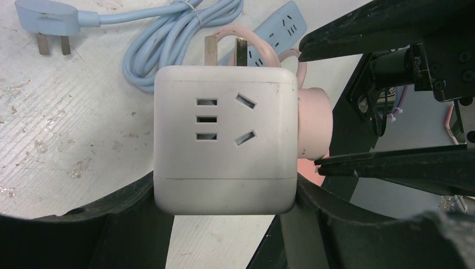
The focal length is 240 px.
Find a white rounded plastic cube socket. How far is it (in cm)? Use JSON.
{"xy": [226, 106], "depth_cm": 9.0}
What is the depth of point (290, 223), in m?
0.107
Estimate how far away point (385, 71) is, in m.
0.418
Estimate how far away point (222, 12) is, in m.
0.261
